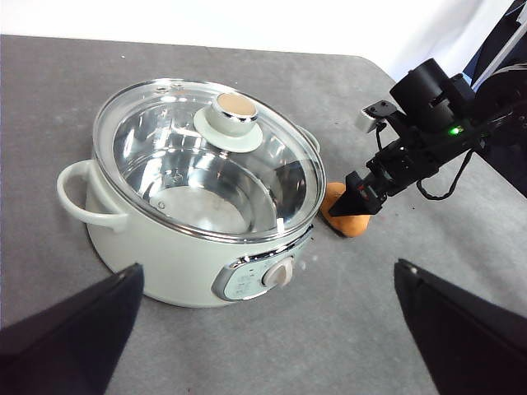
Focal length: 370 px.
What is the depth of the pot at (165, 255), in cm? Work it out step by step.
True span ≈ 22.4 cm
Opposite edges: (93, 129), (295, 255)
Span in the image = √((295 − 93)² + (255 − 129)²) = 238 px
Depth = focal length × true span ÷ span in the image = 370 × 22.4 ÷ 238 = 34.8 cm
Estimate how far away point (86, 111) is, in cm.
56.7
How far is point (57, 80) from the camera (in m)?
0.60
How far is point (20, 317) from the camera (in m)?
0.35
